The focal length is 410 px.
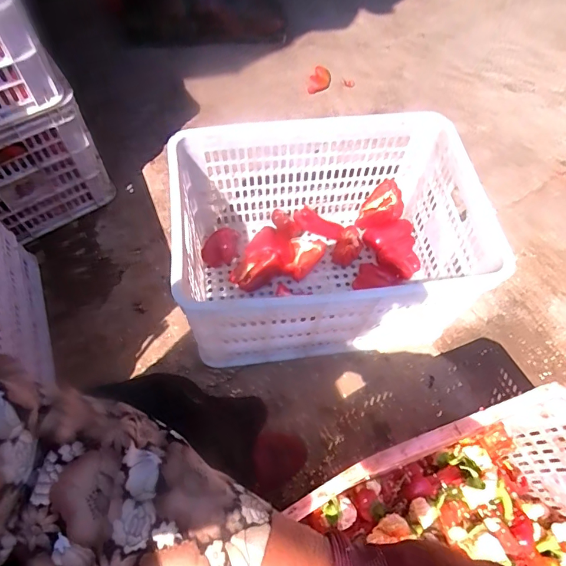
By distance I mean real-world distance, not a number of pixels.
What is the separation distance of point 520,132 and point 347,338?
85.4 centimetres

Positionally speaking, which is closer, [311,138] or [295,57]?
[311,138]

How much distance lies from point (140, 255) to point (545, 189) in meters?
1.050

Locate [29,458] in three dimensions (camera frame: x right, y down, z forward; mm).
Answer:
(-146, 101, 239)

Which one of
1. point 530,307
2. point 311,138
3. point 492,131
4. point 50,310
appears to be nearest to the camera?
point 311,138

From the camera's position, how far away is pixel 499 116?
1210 millimetres

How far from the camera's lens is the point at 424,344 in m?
0.878

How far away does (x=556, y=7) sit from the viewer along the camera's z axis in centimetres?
137.3

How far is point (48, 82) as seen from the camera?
0.847 metres

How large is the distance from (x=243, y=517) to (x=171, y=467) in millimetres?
53

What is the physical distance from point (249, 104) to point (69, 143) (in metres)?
0.615

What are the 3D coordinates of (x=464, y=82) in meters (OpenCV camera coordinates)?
(0.568, -0.625, 1.296)

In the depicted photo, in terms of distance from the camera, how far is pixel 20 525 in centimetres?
23.1

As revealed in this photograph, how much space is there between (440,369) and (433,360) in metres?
0.022

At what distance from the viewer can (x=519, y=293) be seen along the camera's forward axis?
90.5 centimetres

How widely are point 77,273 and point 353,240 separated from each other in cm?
68.0

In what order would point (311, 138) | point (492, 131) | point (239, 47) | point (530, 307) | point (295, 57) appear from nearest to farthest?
point (311, 138) → point (530, 307) → point (492, 131) → point (295, 57) → point (239, 47)

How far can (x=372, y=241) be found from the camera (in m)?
0.927

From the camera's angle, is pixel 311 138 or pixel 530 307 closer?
pixel 311 138

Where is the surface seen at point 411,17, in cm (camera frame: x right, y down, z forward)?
(45.1, -92.9, 145.4)

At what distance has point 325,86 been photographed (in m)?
1.288

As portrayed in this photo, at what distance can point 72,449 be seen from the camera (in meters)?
0.246

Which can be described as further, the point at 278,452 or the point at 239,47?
the point at 239,47
